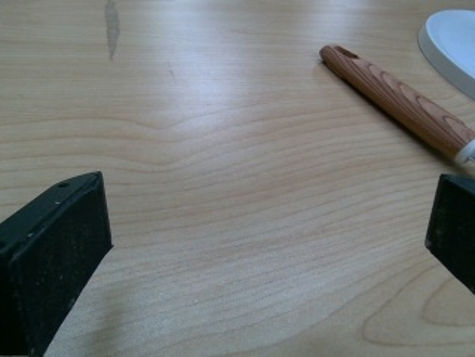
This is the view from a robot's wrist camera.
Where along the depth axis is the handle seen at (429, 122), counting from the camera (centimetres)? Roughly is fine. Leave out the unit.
18
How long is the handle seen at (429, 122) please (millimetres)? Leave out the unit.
119
